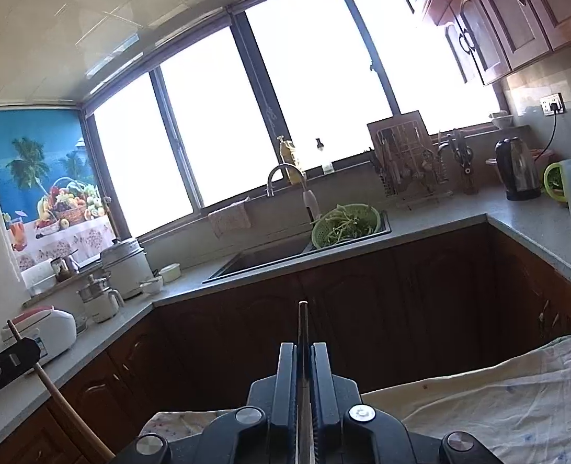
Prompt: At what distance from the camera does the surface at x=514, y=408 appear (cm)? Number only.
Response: 28

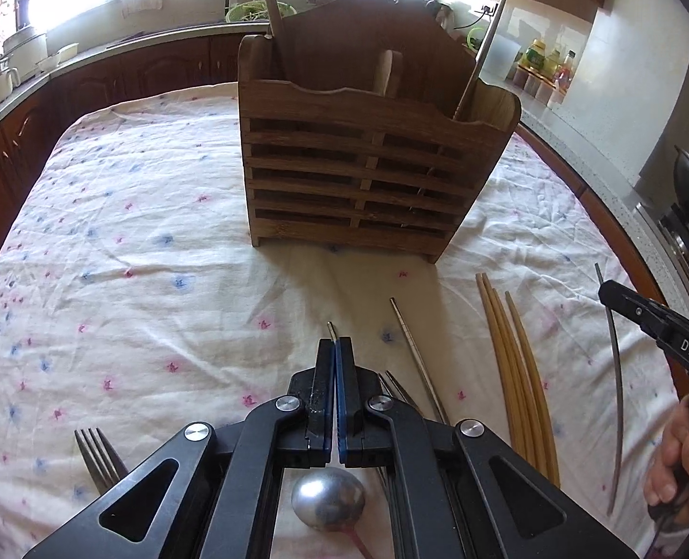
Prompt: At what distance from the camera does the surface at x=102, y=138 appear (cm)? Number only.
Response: 26

